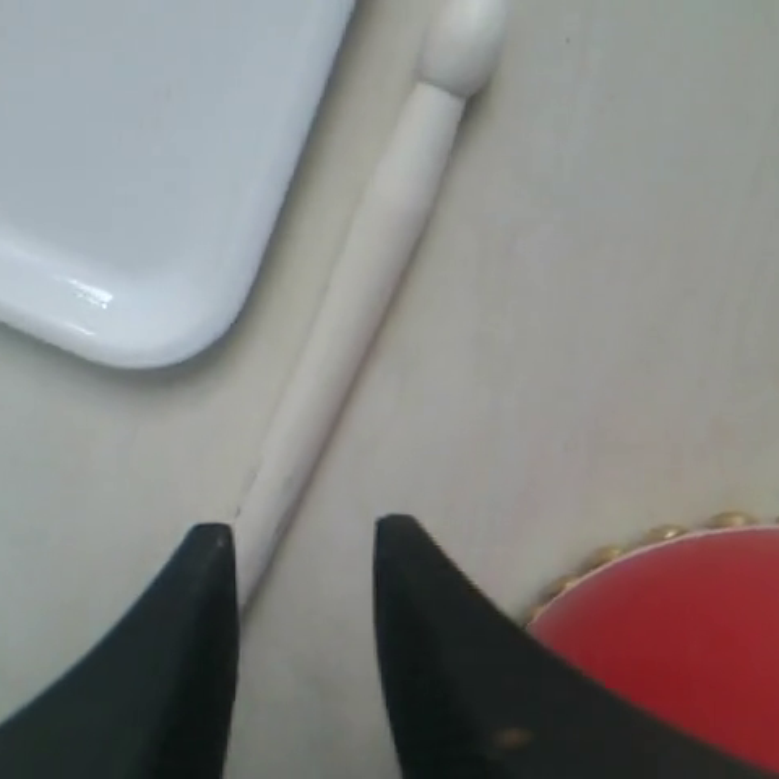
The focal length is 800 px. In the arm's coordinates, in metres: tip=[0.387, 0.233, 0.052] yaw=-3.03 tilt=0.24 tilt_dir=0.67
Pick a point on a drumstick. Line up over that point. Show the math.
Drumstick: pixel (464, 36)
Going straight down, the gripper lands at: (358, 363)
Offset right in the image ≈ 0.015 m
Offset up in the image ≈ 0.071 m
Image right, in the arm's axes = (cos(yaw), sin(yaw)) = (cos(-3.03), sin(-3.03)) = (-0.994, -0.111)
Image up, in the arm's axes = (-sin(yaw), cos(yaw)) = (0.111, -0.994)
Move = offset right × image right + offset up × image up = 0.015 × (-0.994, -0.111) + 0.071 × (0.111, -0.994) = (-0.007, -0.072) m
Goal = tip + move = (0.387, 0.233) + (-0.007, -0.072) = (0.380, 0.161) m
Length of the move = √((-0.007)² + (-0.072)²) = 0.072 m
Lined up already (within 0.02 m)? 0.072 ≥ 0.02, so no
